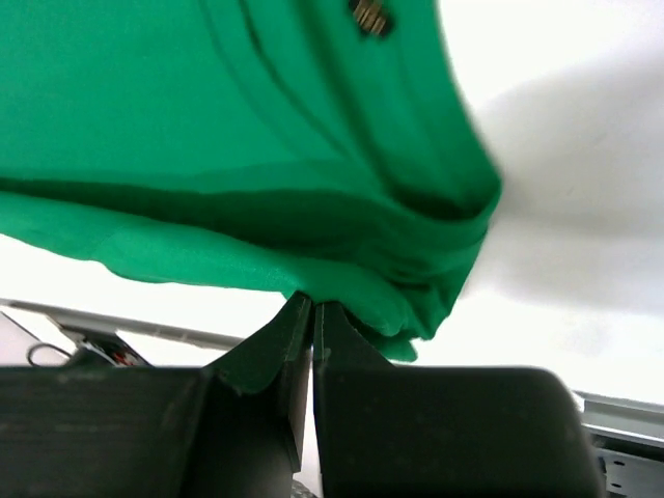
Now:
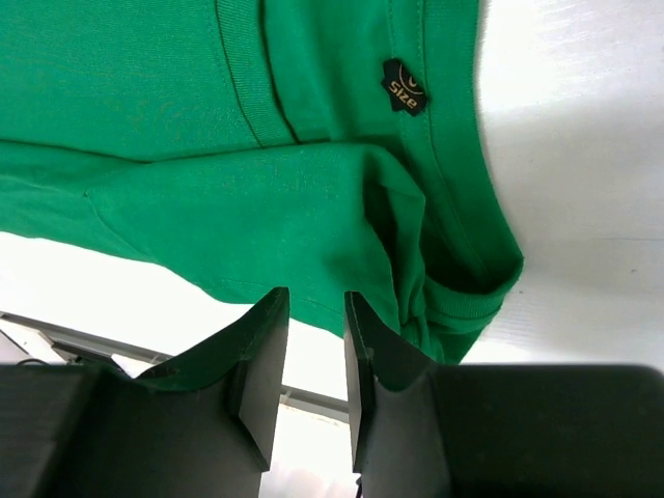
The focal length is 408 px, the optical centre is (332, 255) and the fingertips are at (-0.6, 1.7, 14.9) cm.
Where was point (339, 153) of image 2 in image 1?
[315, 86]
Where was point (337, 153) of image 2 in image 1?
[313, 86]
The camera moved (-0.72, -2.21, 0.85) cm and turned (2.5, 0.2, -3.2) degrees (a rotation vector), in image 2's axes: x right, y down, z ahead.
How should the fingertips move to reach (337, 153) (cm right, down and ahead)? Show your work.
In image 1: (313, 86)
Lens distortion: small
Corrected for the turn = (313, 86) rotated by (-2.5, -0.2, 3.2) degrees = (321, 106)
Disparity in y = 106 - 153 = -47 px
Pixels from centre = 106 - 255 = -149 px
Depth = (focal length * move down - pixels from centre * move ahead) / disparity = (408 * (-2.21) - (-149) * 0.85) / (-47) = (-901.68 - (-126.65)) / (-47) = -775.03 / (-47) = 16.5 cm
Right of the camera = (x - centre x) * depth / focal length = (337 - 332) * 16.5 / 408 = 0.2 cm
Down from the camera = (y - centre y) * depth / focal length = (153 - 255) * 16.5 / 408 = -4.1 cm
Offset = (right, down, depth) - fingertips = (0.2, -4.1, 16.5) - (-0.6, 1.7, 14.9) = (0.8, -5.8, 1.6) cm
Between the fingers? no
